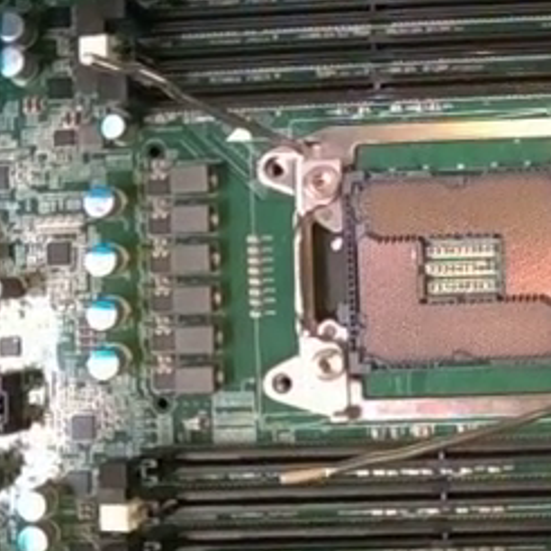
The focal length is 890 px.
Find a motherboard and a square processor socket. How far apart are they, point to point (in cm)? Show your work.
Motherboard: pixel (291, 203), depth ≈ 23.3 cm
Square processor socket: pixel (459, 255), depth ≈ 22.9 cm
Offset across the image ≈ 4.6 cm
Depth offset = 23.3 - 22.9 = 0.4 cm
Total distance = √(offset across the image² + depth offset²) = √(4.6² + 0.4²) = 4.6 cm
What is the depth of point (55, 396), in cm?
23.5
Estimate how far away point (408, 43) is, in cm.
22.8
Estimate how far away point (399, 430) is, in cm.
23.0
